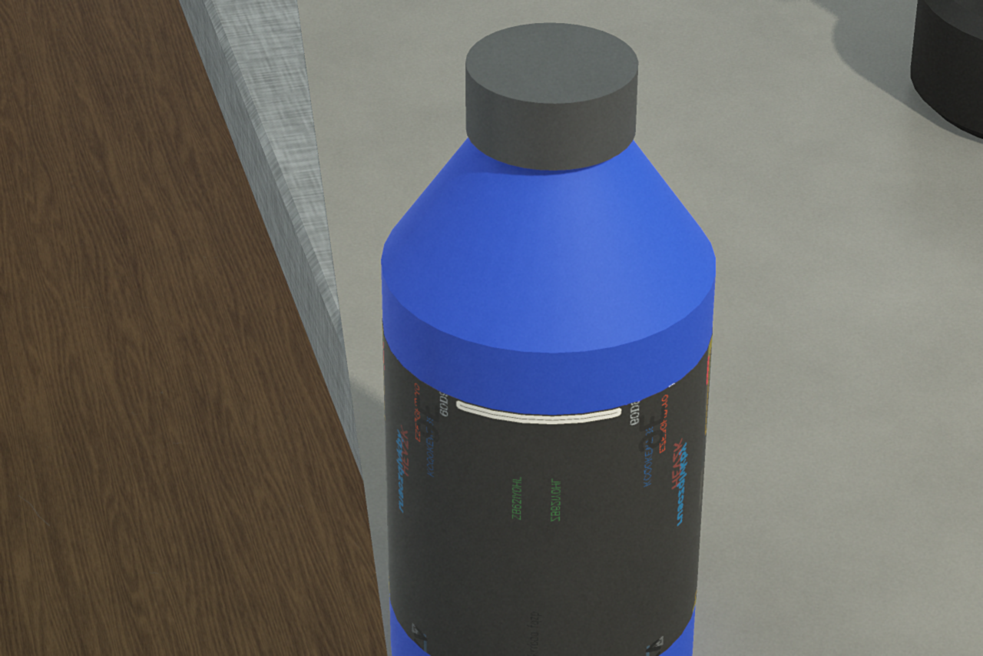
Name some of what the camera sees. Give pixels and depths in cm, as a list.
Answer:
- bottle (546, 371): 43.8 cm

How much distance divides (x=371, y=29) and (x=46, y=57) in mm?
2034

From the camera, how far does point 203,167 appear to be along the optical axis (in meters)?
2.518

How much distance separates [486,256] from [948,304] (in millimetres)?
211

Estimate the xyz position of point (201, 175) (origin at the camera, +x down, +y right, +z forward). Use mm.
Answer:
(-151, -286, 2505)

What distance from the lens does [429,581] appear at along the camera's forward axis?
0.476 m

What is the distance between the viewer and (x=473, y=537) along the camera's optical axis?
0.463 meters

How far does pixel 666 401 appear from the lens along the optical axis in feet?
1.482

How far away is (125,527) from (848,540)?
5.077ft

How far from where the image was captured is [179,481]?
2090mm

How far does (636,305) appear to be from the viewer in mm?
440

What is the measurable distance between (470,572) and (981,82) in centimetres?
26.8

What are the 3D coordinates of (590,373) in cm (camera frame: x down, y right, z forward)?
(0.8, 1.7, 44.0)

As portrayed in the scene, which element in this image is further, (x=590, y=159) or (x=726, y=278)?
(x=726, y=278)

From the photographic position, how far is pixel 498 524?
0.459 meters

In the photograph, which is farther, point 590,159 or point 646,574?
point 646,574

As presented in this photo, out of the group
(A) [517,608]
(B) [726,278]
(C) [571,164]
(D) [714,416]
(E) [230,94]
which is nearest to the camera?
(C) [571,164]

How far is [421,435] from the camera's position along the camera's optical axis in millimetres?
459
